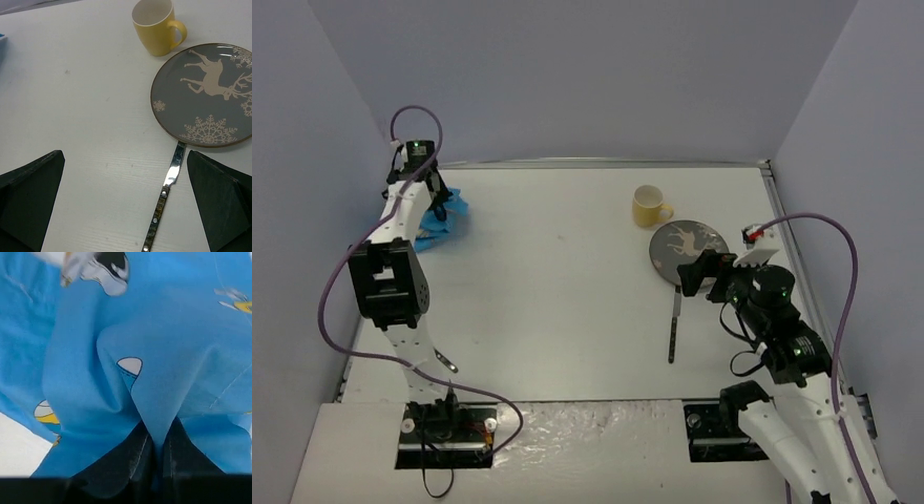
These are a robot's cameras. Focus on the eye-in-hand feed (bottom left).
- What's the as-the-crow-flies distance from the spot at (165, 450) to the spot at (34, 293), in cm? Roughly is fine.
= 20
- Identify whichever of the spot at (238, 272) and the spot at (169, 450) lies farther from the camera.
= spot at (238, 272)
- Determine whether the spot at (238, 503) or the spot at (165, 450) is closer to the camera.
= spot at (238, 503)
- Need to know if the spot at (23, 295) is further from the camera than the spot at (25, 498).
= Yep
